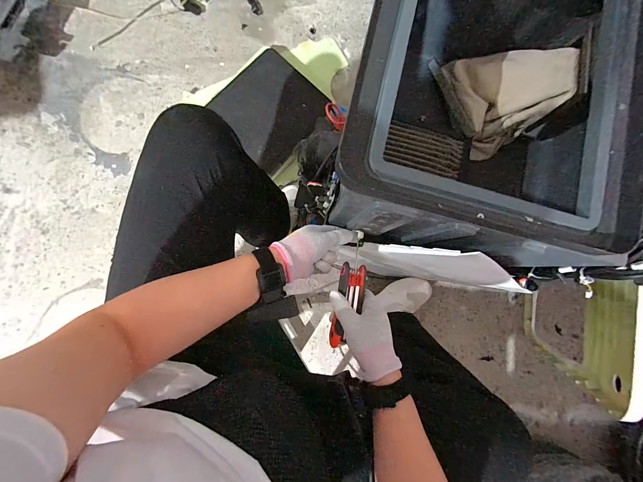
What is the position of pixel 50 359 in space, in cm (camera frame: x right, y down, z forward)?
(-21.2, 9.3, 21.4)

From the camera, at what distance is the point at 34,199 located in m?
0.817

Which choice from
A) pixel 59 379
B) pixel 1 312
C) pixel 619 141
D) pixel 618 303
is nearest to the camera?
pixel 59 379

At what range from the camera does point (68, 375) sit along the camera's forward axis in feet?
0.728

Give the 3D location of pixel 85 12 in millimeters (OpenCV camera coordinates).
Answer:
(-767, -742, 890)

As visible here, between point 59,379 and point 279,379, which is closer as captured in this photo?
point 59,379

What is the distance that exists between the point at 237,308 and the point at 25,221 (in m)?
0.903

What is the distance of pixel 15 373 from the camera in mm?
195

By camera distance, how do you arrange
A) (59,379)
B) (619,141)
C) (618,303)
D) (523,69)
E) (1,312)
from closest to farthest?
(59,379)
(619,141)
(523,69)
(618,303)
(1,312)

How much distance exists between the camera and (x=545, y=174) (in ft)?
1.647

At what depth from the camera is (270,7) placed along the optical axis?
3.126 ft

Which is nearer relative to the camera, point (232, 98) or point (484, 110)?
point (484, 110)

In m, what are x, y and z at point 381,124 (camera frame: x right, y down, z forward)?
(0.065, -0.127, 0.298)

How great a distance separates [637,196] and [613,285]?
329 mm

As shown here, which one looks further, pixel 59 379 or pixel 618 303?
pixel 618 303

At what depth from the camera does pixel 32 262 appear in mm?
798

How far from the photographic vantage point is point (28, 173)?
0.823 meters

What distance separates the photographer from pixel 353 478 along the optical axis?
0.364 meters

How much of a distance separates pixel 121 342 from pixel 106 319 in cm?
2.6

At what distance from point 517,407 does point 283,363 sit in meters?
0.935

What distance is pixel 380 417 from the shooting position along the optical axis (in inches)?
14.08

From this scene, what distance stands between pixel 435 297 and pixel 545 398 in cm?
48.9

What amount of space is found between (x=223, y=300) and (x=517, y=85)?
1.809 ft
